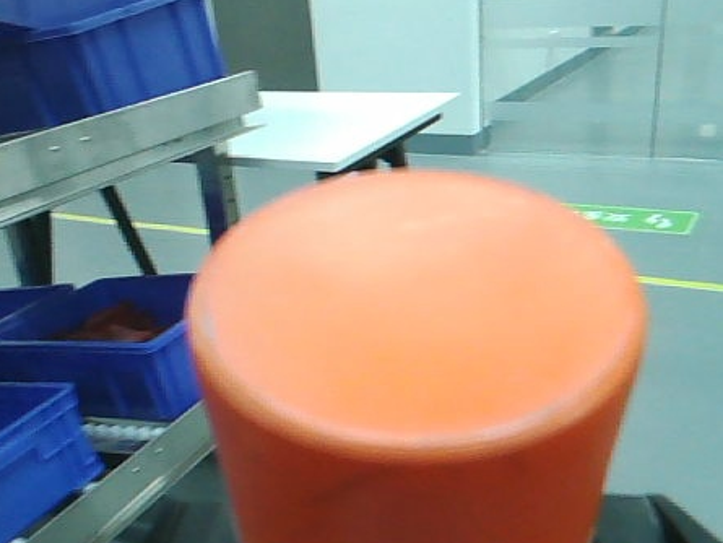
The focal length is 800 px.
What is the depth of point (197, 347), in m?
0.080
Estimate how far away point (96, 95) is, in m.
1.095
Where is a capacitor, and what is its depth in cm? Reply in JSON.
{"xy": [421, 457], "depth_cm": 7.0}
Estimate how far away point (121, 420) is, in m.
1.418
